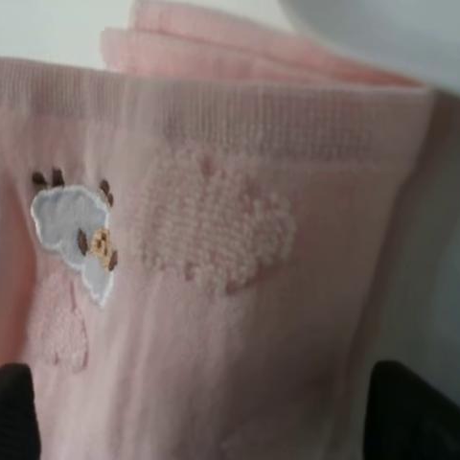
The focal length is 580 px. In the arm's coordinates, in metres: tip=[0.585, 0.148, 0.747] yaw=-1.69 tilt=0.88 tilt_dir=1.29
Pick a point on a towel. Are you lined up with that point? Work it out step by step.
Towel: pixel (191, 318)
Spot straight below the gripper: (229, 369)
Error right in the picture ≈ -0.010 m
Error up in the picture ≈ 0.009 m
Picture right, in the arm's axes = (cos(yaw), sin(yaw)) = (cos(-1.69), sin(-1.69)) = (-0.119, -0.993)
Picture up, in the arm's axes = (-sin(yaw), cos(yaw)) = (0.993, -0.119)
Move = error right × picture right + error up × picture up = -0.010 × (-0.119, -0.993) + 0.009 × (0.993, -0.119) = (0.010, 0.009) m
Target = tip + move = (0.585, 0.148) + (0.010, 0.009) = (0.595, 0.157) m
Distance to move = √(0.010² + 0.009²) = 0.013 m
Lined up (within 0.02 m)? 0.013 < 0.02, so yes
